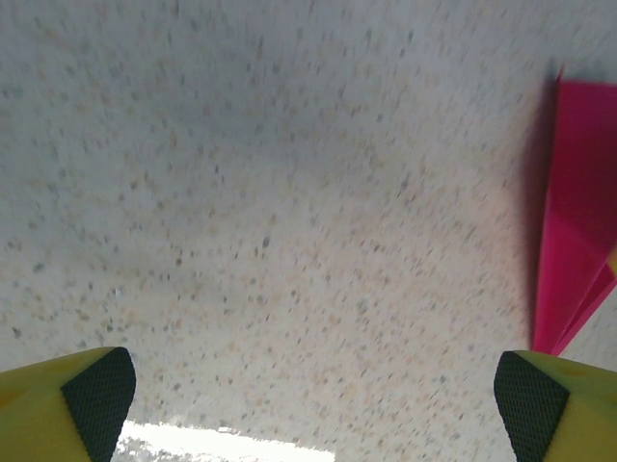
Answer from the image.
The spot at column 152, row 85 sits 16.5 cm from the camera.
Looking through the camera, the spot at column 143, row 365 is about 16.5 cm away.
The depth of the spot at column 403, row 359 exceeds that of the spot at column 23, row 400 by 14.5 cm.
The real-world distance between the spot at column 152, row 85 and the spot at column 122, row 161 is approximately 3.6 cm.
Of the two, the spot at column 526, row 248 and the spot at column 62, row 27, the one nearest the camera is the spot at column 62, row 27.
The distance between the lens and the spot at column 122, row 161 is 16.1 cm.
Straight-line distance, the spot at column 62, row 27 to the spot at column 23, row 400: 15.1 cm.
